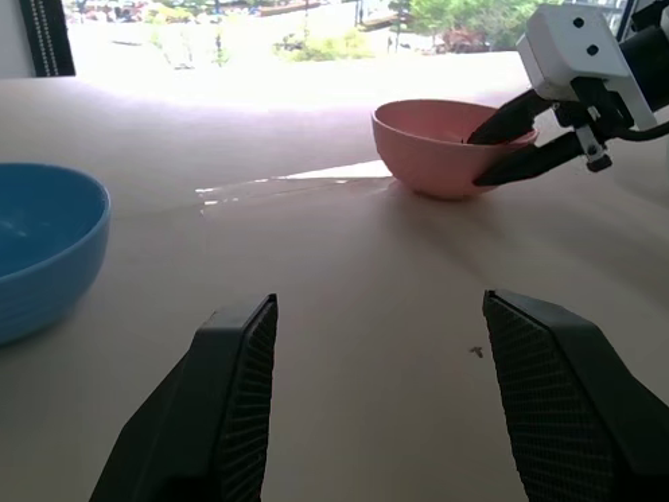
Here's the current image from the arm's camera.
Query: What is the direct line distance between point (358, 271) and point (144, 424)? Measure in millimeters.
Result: The actual distance between point (358, 271) and point (144, 424) is close to 267 mm.
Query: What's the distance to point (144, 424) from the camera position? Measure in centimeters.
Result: Point (144, 424) lies at roughly 6.6 cm from the camera.
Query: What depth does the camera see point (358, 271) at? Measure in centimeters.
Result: The estimated depth of point (358, 271) from the camera is 33.0 cm.
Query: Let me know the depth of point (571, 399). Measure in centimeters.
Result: The range from the camera to point (571, 399) is 6.9 cm.
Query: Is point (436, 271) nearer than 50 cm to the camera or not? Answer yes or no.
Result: Yes.
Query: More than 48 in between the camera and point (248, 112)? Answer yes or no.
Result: No.
